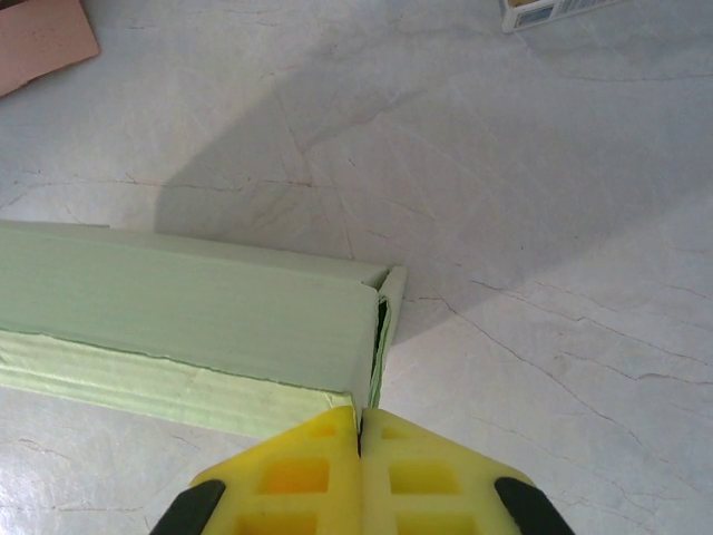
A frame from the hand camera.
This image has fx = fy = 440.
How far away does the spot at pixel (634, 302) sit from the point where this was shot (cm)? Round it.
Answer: Looks like 19 cm.
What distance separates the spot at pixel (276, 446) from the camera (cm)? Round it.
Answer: The depth is 7 cm.
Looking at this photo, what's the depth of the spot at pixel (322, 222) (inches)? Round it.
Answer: Maybe 8 in.
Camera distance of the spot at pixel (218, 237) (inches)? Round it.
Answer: Approximately 9 in.
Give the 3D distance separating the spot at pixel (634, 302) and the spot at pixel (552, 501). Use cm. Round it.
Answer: 10 cm or so.
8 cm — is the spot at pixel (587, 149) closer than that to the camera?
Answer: no
